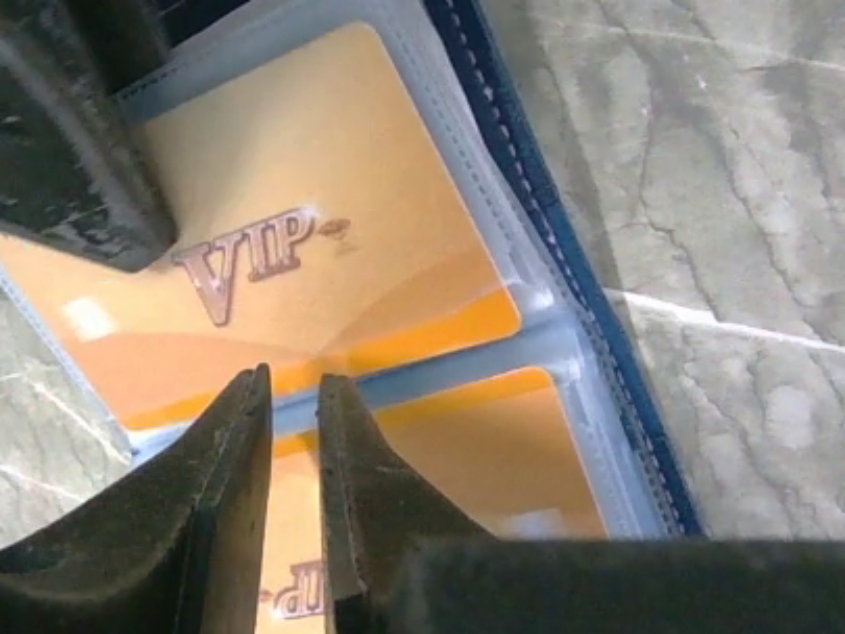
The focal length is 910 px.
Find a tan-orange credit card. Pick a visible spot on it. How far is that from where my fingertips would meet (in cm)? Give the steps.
Where the fingertips would meet: pixel (289, 393), depth ≈ 14.9 cm
Tan-orange credit card: pixel (324, 278), depth ≈ 14.6 cm
Forward = object depth − fingertip depth = 14.6 − 14.9 = -0.3 cm
Right of the fingertips ≈ 0.6 cm
Down from the fingertips ≈ -1.9 cm
Total distance = √(forward² + right² + down²) = √((-0.3)² + 0.6² + (-1.9)²) = 2.0 cm
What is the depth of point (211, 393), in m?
0.162
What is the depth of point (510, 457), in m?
0.144
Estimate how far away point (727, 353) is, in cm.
14.1
